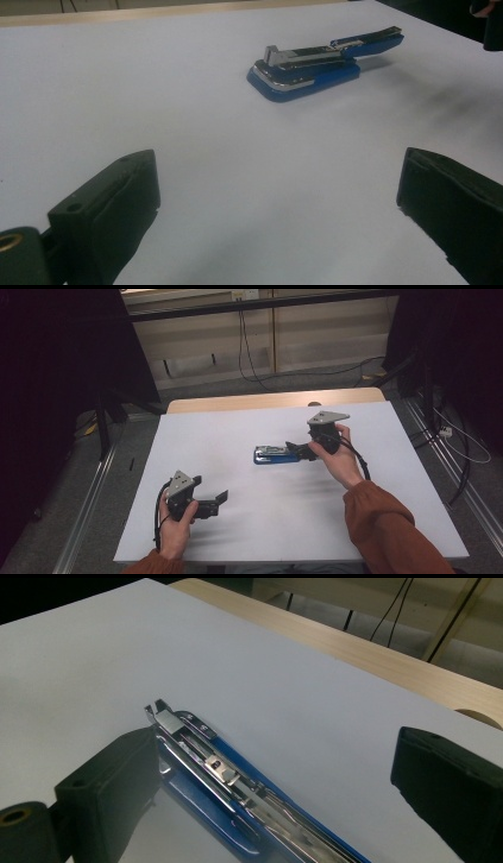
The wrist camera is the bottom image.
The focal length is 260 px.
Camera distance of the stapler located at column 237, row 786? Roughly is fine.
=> 16 cm
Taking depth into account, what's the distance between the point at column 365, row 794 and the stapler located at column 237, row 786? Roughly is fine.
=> 10 cm
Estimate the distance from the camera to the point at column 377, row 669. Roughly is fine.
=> 32 cm
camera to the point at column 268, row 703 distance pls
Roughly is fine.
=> 25 cm
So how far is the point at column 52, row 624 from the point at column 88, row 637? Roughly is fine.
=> 8 cm
